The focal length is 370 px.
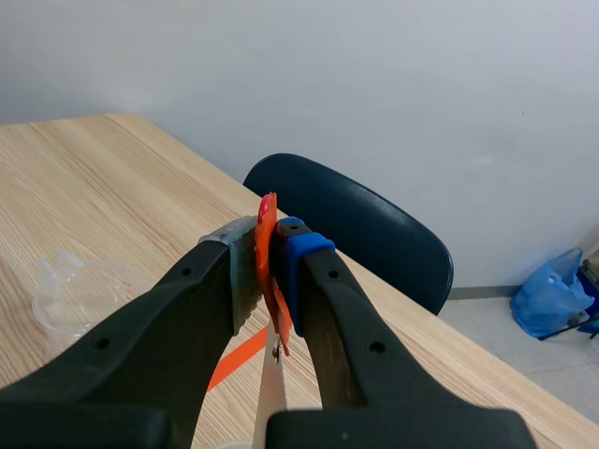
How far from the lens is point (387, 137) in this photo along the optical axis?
1087 millimetres

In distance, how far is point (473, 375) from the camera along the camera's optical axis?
48.9 centimetres

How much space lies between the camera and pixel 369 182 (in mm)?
1179

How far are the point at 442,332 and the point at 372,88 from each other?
0.681 metres

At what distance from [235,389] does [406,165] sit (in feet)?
3.112

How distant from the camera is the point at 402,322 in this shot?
536mm

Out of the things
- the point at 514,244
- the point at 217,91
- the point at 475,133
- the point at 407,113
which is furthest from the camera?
the point at 514,244

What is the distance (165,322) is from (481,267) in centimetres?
176.5

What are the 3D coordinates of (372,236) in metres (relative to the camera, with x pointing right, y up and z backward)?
(0.121, -0.024, -0.657)

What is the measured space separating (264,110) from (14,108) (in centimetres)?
55.5

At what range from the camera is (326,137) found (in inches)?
40.77

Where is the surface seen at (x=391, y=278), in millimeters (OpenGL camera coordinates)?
(148, -96, -629)

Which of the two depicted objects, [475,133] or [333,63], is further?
[475,133]

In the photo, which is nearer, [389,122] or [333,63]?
[333,63]

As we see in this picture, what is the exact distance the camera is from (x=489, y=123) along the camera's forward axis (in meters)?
1.144

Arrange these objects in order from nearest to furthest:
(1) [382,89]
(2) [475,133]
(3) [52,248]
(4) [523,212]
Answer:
(3) [52,248], (1) [382,89], (2) [475,133], (4) [523,212]

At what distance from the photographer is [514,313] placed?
1.760 meters

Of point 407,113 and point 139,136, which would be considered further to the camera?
point 407,113

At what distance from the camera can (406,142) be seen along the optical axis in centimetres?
111.5

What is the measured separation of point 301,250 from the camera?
100 mm

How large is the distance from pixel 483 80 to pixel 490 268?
93.1 cm

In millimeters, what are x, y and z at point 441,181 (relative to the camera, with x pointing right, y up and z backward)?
(465, 142, -1251)

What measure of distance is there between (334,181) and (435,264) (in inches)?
9.48
